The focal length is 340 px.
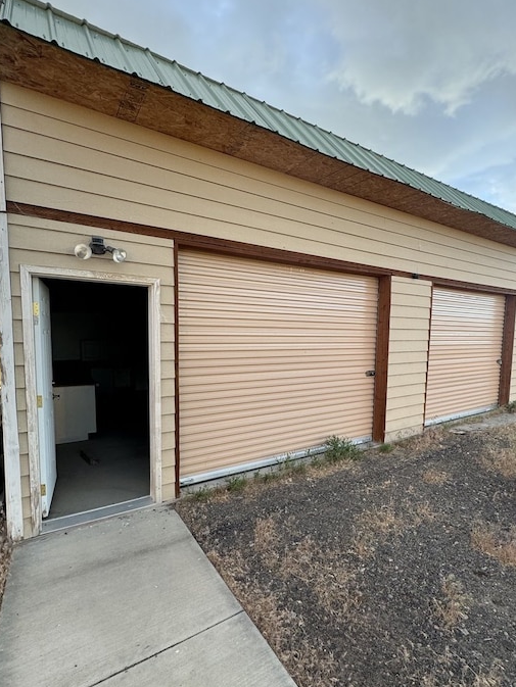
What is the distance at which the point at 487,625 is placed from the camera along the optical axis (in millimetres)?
1828

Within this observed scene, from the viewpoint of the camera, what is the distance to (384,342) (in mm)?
4917

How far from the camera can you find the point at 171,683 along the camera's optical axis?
1.49 meters

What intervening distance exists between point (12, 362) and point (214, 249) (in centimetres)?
201

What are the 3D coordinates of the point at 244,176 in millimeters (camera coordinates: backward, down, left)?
(-3617, -1721, 126)

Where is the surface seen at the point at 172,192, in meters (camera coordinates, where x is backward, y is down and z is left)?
(-3.25, -1.38, 0.78)

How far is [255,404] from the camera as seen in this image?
3.98m

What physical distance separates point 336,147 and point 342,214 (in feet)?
2.58

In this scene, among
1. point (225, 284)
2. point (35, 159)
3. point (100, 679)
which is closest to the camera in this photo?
point (100, 679)

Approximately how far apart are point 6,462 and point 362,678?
8.98ft

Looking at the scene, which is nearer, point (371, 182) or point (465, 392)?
point (371, 182)

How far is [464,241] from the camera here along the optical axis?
5.81m

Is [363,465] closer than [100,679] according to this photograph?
No

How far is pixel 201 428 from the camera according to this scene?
141 inches

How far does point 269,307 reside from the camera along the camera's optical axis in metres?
4.06

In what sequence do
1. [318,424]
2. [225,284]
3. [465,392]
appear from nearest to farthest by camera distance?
[225,284]
[318,424]
[465,392]

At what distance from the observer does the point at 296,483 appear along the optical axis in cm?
368

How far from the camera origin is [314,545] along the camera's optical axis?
2565mm

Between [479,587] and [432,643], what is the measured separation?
705 mm

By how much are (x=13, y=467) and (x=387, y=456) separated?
13.8ft

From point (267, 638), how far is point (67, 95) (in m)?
3.95

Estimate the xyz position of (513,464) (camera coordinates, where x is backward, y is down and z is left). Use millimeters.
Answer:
(-4062, 1560, -3273)

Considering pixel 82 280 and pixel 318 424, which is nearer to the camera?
pixel 82 280
